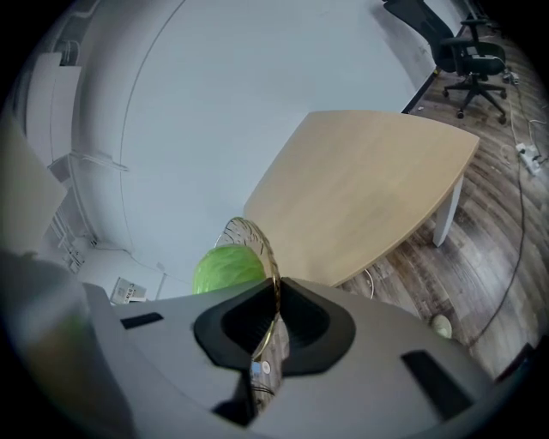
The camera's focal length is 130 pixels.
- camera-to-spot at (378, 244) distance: 0.188 m
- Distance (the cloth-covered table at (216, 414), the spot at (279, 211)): not in view
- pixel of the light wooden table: (368, 185)
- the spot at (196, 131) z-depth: 0.751 m
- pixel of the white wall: (214, 103)
